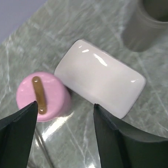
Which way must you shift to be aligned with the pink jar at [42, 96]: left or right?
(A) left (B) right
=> A
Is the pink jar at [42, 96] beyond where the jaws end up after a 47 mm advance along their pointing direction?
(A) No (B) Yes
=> B
